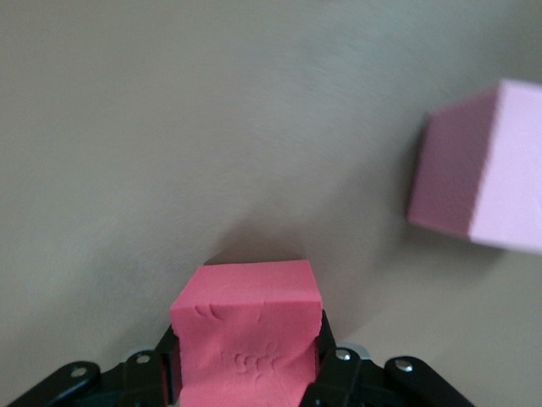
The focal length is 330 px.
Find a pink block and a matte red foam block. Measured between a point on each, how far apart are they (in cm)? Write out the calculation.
Pink block: at (477, 191), depth ≈ 12.6 cm
Matte red foam block: at (247, 320), depth ≈ 12.6 cm
Offset in the image plane ≈ 10.2 cm
Depth offset = 12.6 - 12.6 = 0.0 cm
Total distance = √(offset in the image plane² + depth offset²) = √(10.2² + 0.0²) = 10.2 cm
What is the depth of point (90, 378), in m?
0.10
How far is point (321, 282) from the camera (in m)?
0.19
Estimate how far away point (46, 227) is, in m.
0.19
